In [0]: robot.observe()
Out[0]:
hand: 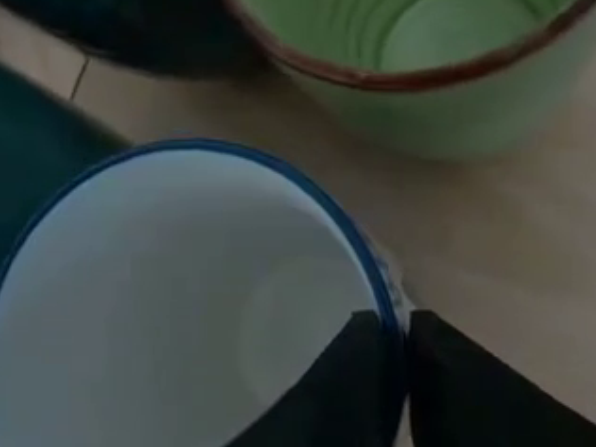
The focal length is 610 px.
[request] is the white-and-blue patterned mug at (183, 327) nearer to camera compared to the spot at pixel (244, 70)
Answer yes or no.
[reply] Yes
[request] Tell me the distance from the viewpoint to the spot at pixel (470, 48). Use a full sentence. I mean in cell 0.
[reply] The spot at pixel (470, 48) has a depth from the camera of 0.198 m.
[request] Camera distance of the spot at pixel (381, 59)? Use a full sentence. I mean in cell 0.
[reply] The camera sees the spot at pixel (381, 59) at a depth of 0.209 m.
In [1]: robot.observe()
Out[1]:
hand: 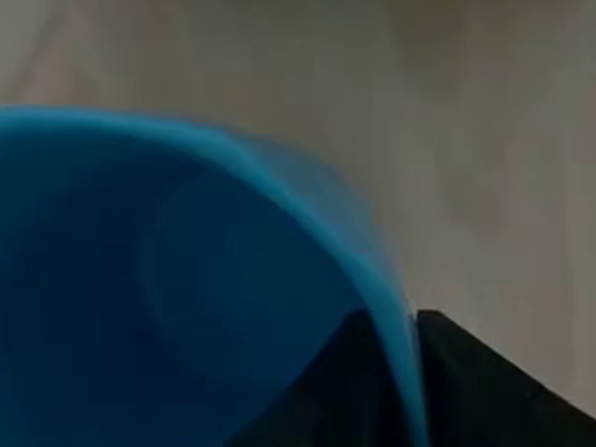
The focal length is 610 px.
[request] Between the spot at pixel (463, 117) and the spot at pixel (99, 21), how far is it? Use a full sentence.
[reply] The distance separating the spot at pixel (99, 21) and the spot at pixel (463, 117) is roughly 0.113 m.
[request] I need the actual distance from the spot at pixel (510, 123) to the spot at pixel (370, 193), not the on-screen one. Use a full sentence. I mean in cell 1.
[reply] The vector from the spot at pixel (510, 123) to the spot at pixel (370, 193) has a length of 0.050 m.
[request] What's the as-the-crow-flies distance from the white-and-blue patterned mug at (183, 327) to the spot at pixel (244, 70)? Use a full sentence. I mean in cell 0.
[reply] The straight-line distance between the white-and-blue patterned mug at (183, 327) and the spot at pixel (244, 70) is 0.099 m.
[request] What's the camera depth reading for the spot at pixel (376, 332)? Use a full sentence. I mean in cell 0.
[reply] The picture puts the spot at pixel (376, 332) at a depth of 0.094 m.
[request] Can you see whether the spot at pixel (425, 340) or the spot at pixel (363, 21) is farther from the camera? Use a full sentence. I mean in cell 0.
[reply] Looking at the spot at pixel (425, 340) and the spot at pixel (363, 21), the one further back is the spot at pixel (363, 21).
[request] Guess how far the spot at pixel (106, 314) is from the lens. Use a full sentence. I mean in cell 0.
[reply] The spot at pixel (106, 314) sits 0.147 m from the camera.
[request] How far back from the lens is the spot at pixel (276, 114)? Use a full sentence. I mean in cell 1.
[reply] The picture puts the spot at pixel (276, 114) at a depth of 0.188 m.
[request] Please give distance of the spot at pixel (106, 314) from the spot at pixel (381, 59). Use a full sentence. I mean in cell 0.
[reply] The Euclidean distance from the spot at pixel (106, 314) to the spot at pixel (381, 59) measures 0.123 m.
